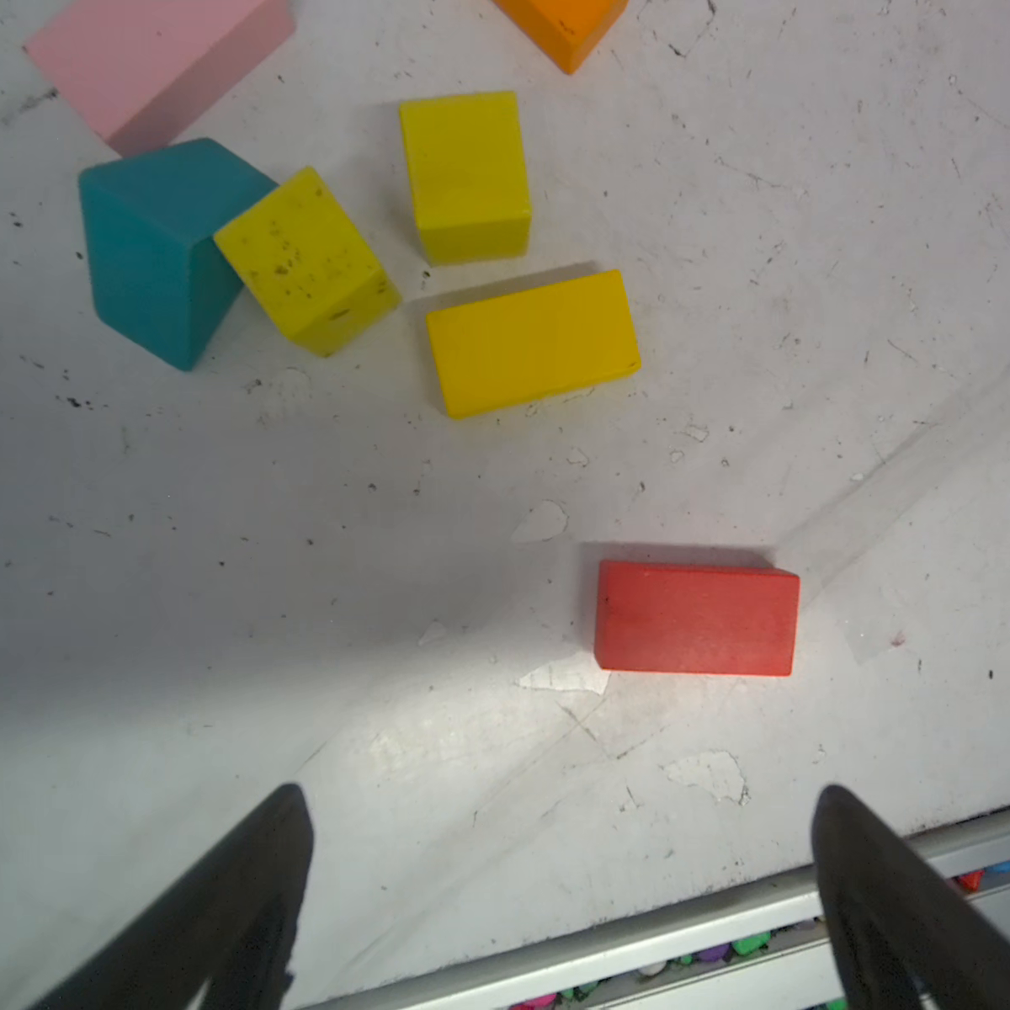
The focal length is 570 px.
### To grasp the yellow cube at column 293, row 247, what opening width is needed?
Roughly 1.1 in.

